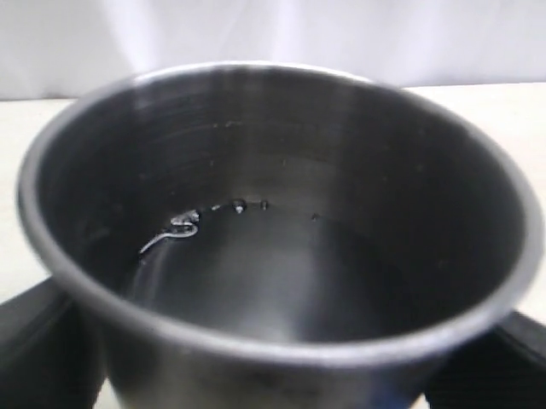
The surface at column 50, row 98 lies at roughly 38.7 centimeters from the camera.
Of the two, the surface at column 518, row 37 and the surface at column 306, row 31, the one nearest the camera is the surface at column 306, row 31.
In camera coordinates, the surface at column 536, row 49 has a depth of 51.2 centimeters.
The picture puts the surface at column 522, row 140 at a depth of 38.9 centimeters.
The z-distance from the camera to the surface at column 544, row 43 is 50.9 centimeters.
